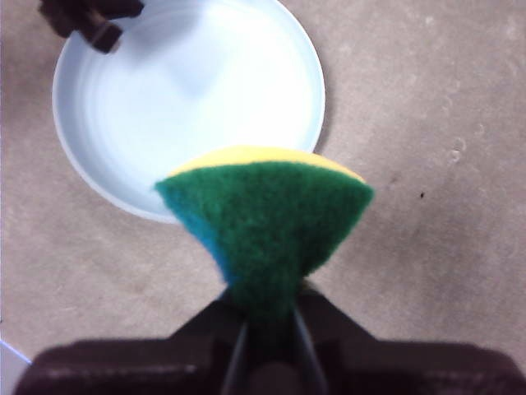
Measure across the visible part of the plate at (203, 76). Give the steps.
True size ≈ 20.3 cm
Edge pixels: (67, 156), (306, 36)
Size in pixels = sqrt((306 - 67)^2 + (156 - 36)^2) = 267 px
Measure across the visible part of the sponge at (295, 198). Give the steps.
True size ≈ 4.4 cm
Edge pixels: (213, 256), (341, 166)
Size in pixels = sqrt((341 - 213)^2 + (256 - 166)^2) = 156 px
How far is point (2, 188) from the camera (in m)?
0.291
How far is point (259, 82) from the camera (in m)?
0.313
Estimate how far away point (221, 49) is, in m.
0.320
